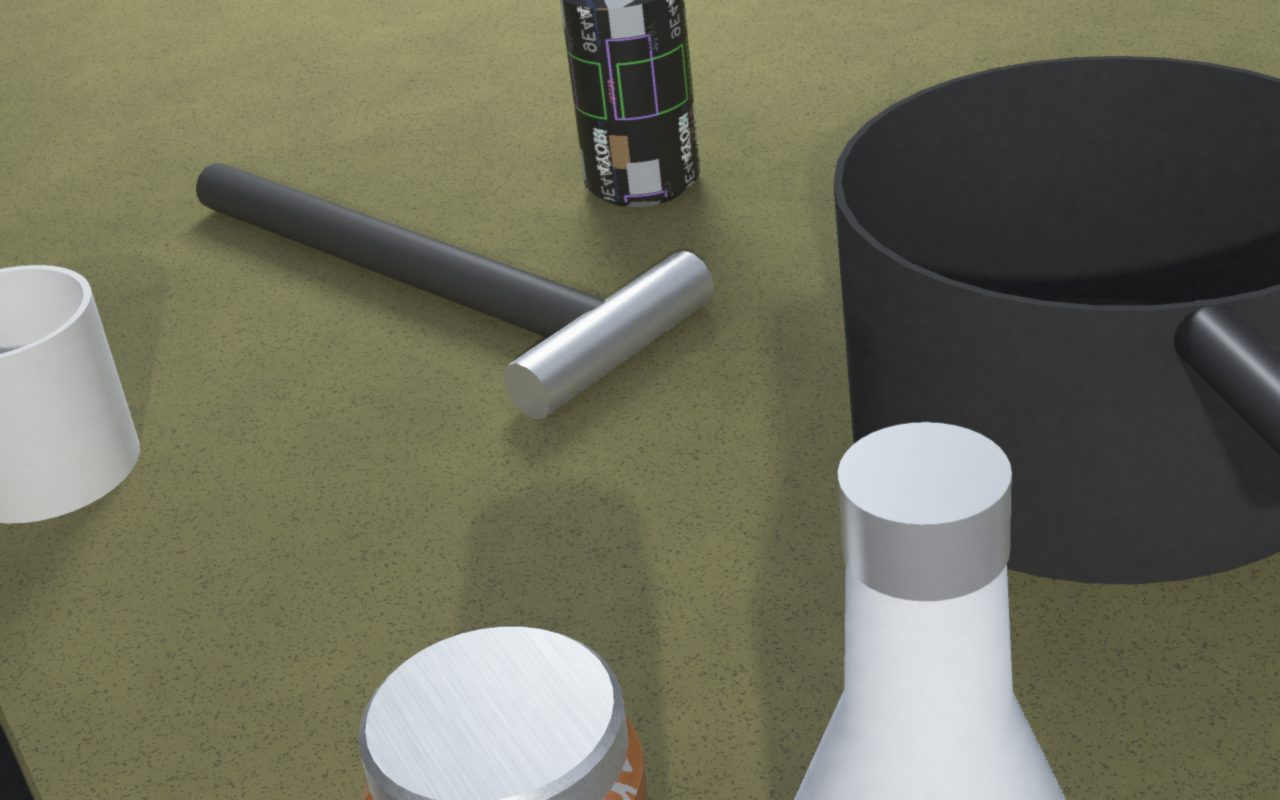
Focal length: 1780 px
<question>Work out how far the hammer at pixel 481,285 is from the camera's viewpoint. Roughly is fine.</question>
<answer>I'd say 813 mm.</answer>
<question>Find the depth of the point at 273,137. Roughly is fine.</question>
<answer>Somewhere near 1024 mm.</answer>
<question>Quick one: the point at 953,33 or the point at 1009,91, which is farther out from the camera?</question>
<answer>The point at 953,33 is deeper.</answer>
<question>Say the depth of the point at 1079,277. Roughly is fine.</question>
<answer>Roughly 777 mm from the viewpoint.</answer>
<question>How far away does the point at 439,192 sit from the point where this was shot? Roughly is fine.</question>
<answer>Roughly 943 mm.</answer>
<question>I'd like the distance from the camera to the point at 473,503. Roughly is fine.</question>
<answer>Estimated at 709 mm.</answer>
<question>From where this photo was taken, how far away is the point at 656,509? Roughly is fine.</question>
<answer>693 mm, roughly.</answer>
